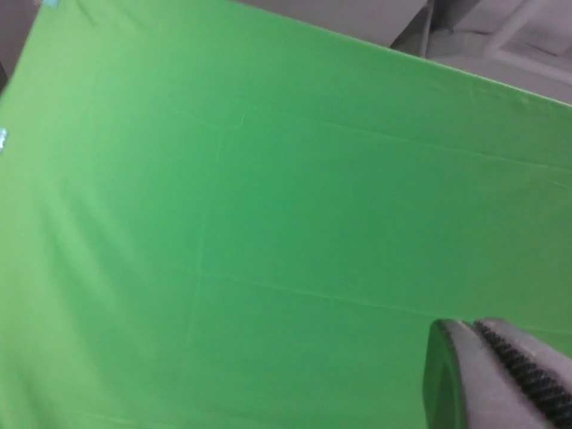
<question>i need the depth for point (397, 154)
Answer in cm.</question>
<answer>about 63.9 cm</answer>
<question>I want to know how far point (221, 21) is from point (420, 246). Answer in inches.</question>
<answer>about 13.4 in</answer>
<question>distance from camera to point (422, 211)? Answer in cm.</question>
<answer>about 63.0 cm</answer>
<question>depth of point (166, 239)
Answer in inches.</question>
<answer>about 21.2 in</answer>
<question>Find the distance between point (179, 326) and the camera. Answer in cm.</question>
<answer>about 52.0 cm</answer>
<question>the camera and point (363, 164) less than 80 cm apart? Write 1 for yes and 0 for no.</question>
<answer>1</answer>
